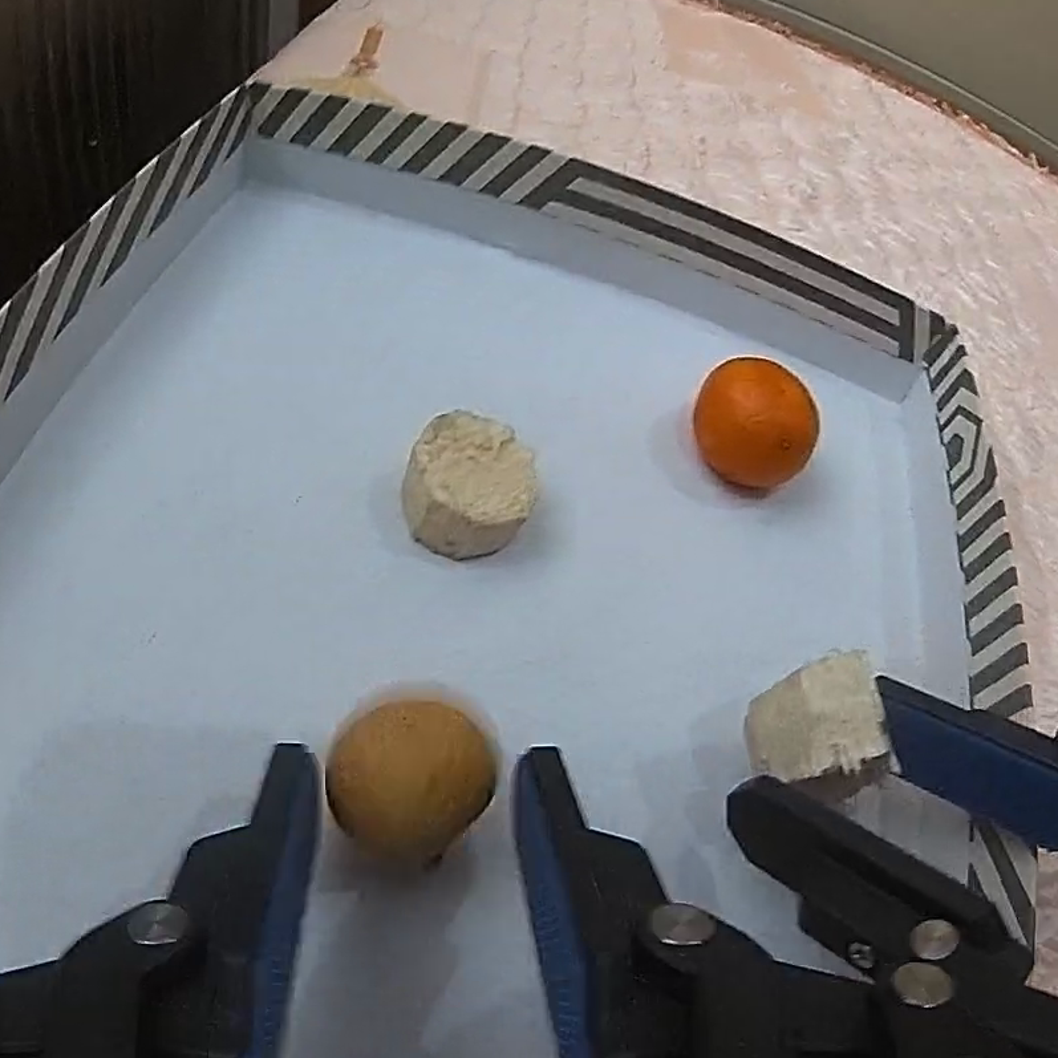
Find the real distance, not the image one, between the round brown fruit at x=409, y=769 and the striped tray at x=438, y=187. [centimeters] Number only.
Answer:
17.5
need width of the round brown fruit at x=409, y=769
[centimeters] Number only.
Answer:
2.3
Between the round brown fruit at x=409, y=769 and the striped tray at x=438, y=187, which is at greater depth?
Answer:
striped tray
